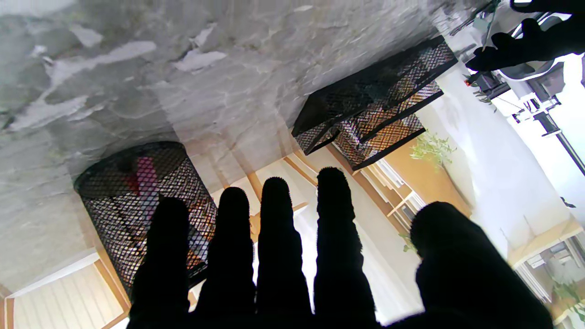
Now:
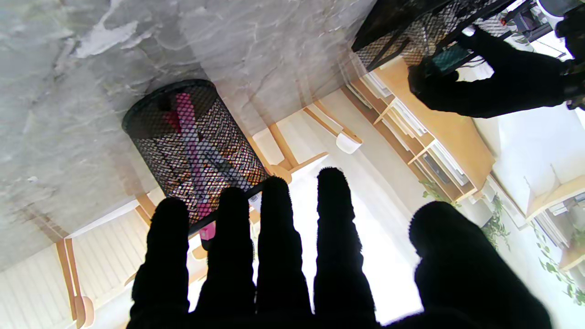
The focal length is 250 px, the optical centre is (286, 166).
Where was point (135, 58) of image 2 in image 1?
[86, 128]
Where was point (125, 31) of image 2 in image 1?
[72, 105]
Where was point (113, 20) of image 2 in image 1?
[56, 96]
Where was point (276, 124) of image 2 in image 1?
[255, 173]
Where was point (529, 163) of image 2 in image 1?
[503, 215]
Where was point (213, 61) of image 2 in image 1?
[181, 125]
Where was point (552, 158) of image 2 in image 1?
[525, 209]
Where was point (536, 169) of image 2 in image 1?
[511, 220]
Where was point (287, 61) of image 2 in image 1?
[263, 120]
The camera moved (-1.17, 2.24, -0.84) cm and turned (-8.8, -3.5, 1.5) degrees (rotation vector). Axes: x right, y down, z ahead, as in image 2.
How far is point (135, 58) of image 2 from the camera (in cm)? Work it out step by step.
Same point in image 1: (86, 128)
Lens distortion: small
With the camera's turn undone = (86, 128) rotated by (8.8, 3.5, -1.5) degrees = (102, 95)
Shift in y = 95 - 58 = 37 px
Pixels from centre = 95 - 166 = -71 px
Depth = (focal length × move down - pixels from centre × move ahead) / shift = (250 × 2.24 - (-71) × (-0.84)) / 37 = (560 - 59.64) / 37 = 500.36 / 37 = 13.5 cm
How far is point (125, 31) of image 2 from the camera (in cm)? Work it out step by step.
Same point in image 1: (72, 105)
Lens distortion: small
With the camera's turn undone = (72, 105) rotated by (8.8, 3.5, -1.5) degrees = (86, 72)
Shift in y = 72 - 31 = 41 px
Pixels from centre = 72 - 166 = -94 px
Depth = (focal length × move down - pixels from centre × move ahead) / shift = (250 × 2.24 - (-94) × (-0.84)) / 41 = (560 - 78.96) / 41 = 481.04 / 41 = 11.7 cm
